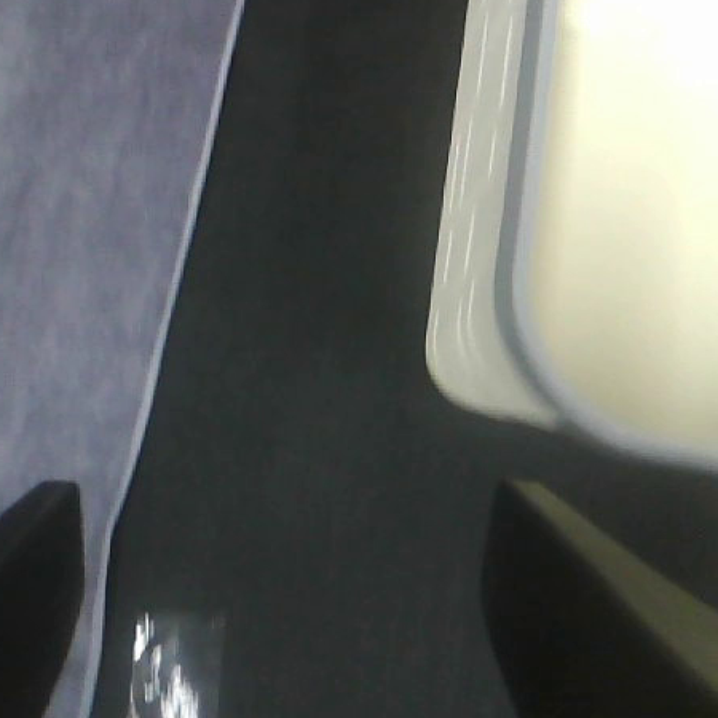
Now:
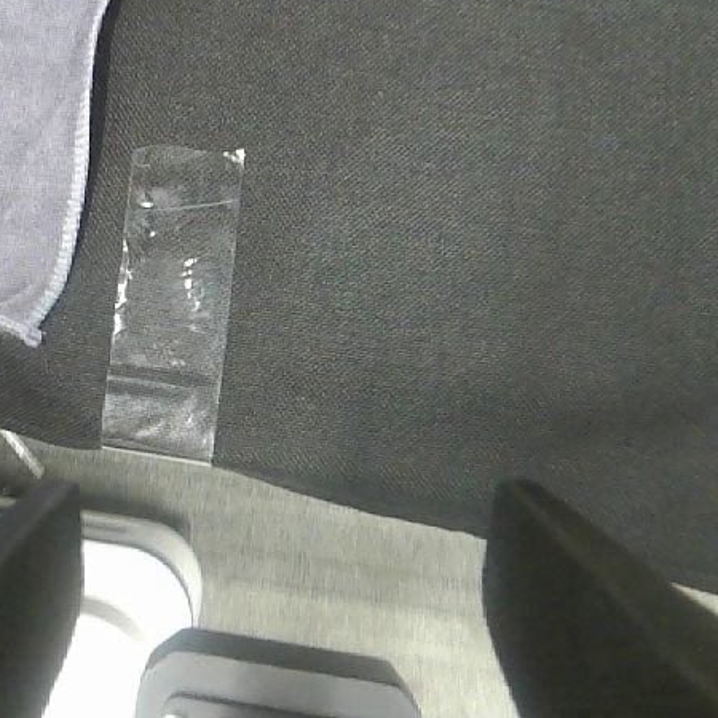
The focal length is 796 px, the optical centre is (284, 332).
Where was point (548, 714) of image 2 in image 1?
on the gripper
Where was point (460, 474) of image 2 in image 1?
out of view
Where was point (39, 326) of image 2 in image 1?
out of view
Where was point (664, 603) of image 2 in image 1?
on the gripper
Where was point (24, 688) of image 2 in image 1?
on the gripper
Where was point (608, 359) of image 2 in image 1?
out of view
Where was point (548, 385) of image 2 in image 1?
out of view
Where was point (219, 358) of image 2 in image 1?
out of view
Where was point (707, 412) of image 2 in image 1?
out of view
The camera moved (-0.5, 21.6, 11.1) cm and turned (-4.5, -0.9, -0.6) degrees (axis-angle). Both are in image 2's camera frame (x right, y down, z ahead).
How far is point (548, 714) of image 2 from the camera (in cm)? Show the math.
Same point in image 1: it moves with the camera, so can't triangulate
Depth by eye ≈ 9.9 cm
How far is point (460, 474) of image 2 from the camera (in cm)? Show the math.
Same point in image 1: out of view, so can't triangulate
Depth by eye ≈ 31.6 cm
